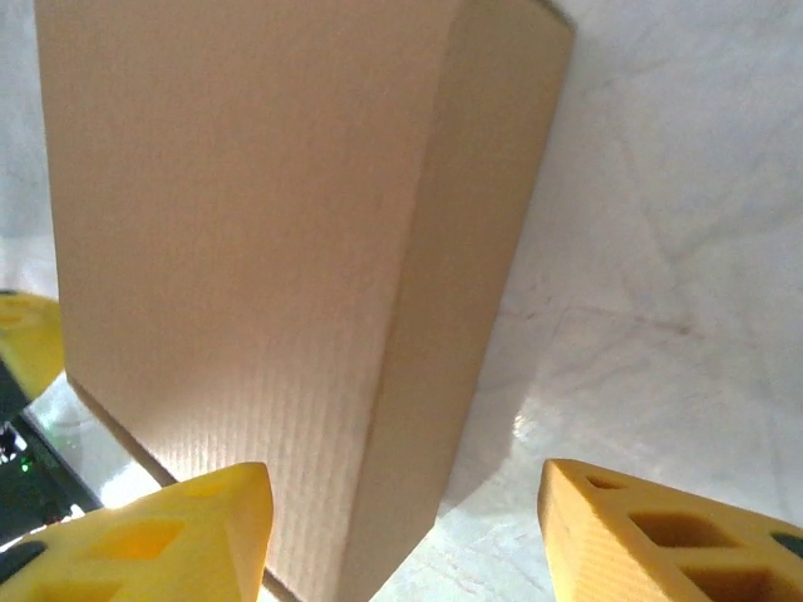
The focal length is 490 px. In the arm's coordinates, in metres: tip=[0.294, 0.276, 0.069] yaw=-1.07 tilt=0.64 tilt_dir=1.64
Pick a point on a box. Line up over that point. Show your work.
Box: at (251, 251)
Spot straight below the gripper: (517, 391)
Gap right in the image ≈ -0.042 m
Gap up in the image ≈ 0.042 m
Image right, in the arm's axes = (cos(yaw), sin(yaw)) = (cos(-1.07), sin(-1.07)) = (0.480, -0.877)
Image up, in the arm's axes = (-sin(yaw), cos(yaw)) = (0.877, 0.480)
Move = gap right × image right + gap up × image up = -0.042 × (0.480, -0.877) + 0.042 × (0.877, 0.480) = (0.017, 0.057) m
Goal = tip + move = (0.294, 0.276) + (0.017, 0.057) = (0.311, 0.333) m
Length of the move = √(0.017² + 0.057²) = 0.059 m
Already lined up (within 0.02 m)? 0.059 ≥ 0.02, so no
